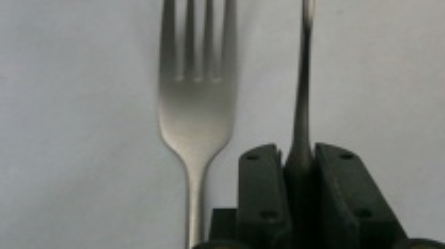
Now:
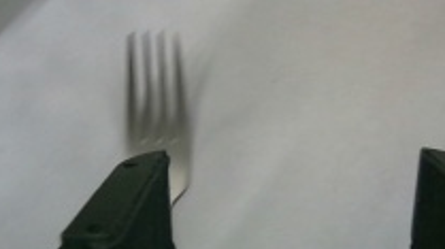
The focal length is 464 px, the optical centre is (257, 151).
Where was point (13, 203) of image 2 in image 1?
[18, 145]
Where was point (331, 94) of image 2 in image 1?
[407, 34]
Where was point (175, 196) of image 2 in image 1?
[215, 151]
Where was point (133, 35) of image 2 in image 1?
out of view
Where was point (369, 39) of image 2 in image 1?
out of view
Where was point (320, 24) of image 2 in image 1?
out of view
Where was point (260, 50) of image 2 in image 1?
out of view
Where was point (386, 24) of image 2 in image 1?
out of view
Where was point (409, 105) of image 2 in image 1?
out of view
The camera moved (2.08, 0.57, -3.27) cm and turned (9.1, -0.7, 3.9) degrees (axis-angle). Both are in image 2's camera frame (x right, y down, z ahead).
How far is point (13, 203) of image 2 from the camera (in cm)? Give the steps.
Same point in image 1: (18, 145)
Lens distortion: small
Without the rotation = (18, 145) rotated by (-9.1, 0.7, -3.9) degrees = (25, 235)
Parallax in y = 235 - 203 = 32 px
Pixels from centre = 235 - 151 = 84 px
Depth = (focal length * move down - pixels from centre * move ahead) / parallax = (464 * 0.57 - 84 * (-3.27)) / 32 = (264.48 - (-274.68)) / 32 = 539.16 / 32 = 16.8 cm
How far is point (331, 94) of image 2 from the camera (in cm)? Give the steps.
Same point in image 1: (407, 34)
Lens distortion: small
Without the rotation = (407, 34) rotated by (-9.1, 0.7, -3.9) degrees = (403, 100)
Parallax in x = 403 - 331 = 72 px
Pixels from centre = 403 - 257 = 146 px
Depth = (focal length * move right - pixels from centre * move ahead) / parallax = (464 * 2.08 - 146 * (-3.27)) / 72 = (965.12 - (-477.42)) / 72 = 1442.54 / 72 = 20.0 cm
